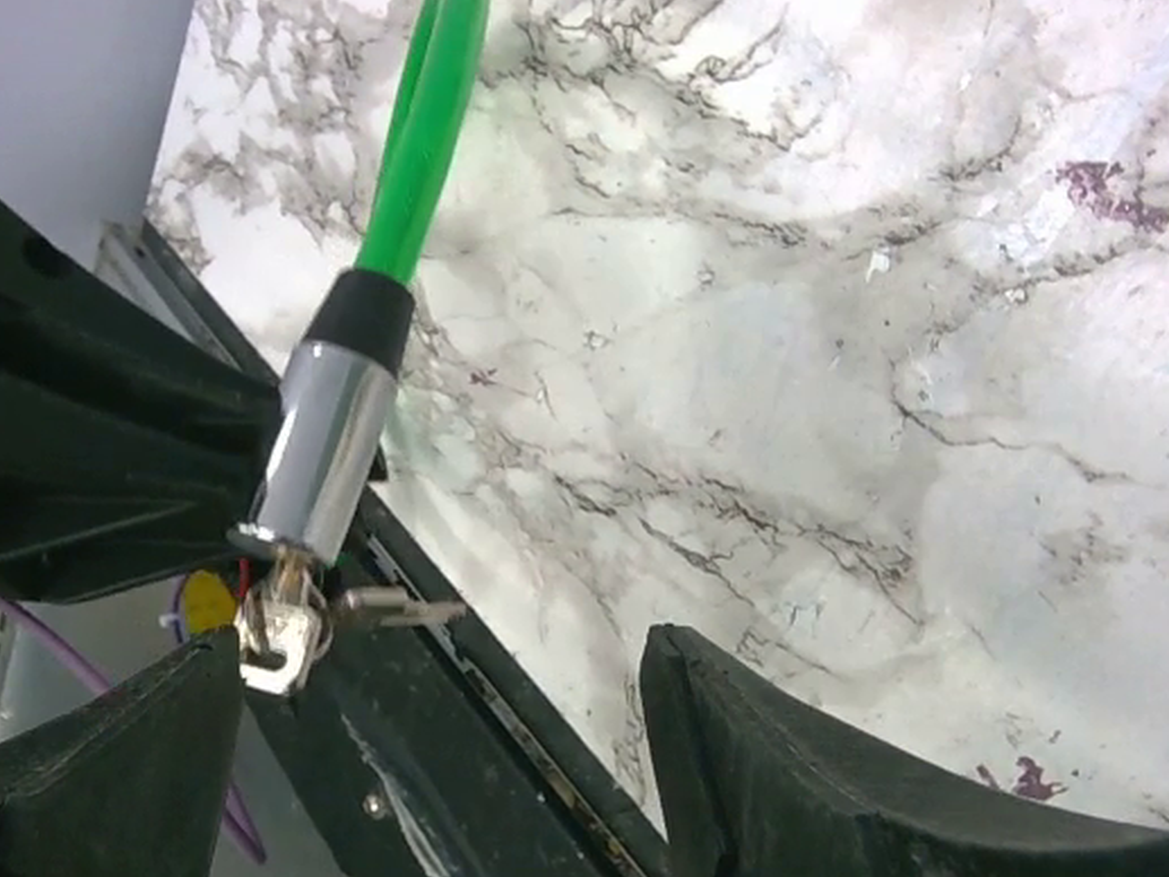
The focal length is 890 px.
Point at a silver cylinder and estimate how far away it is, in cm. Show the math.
Position in the image: (335, 394)
Endpoints: (285, 547), (351, 351)
Size in the image = sqrt((351 - 285)^2 + (547 - 351)^2) = 207 px
True size: about 3.9 cm
Depth = focal length * true size / size in the image = 890 * 3.9 / 207 = 16.8 cm
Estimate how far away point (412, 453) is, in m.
0.375
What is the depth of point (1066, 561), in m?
0.197
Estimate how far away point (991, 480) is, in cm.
20.8
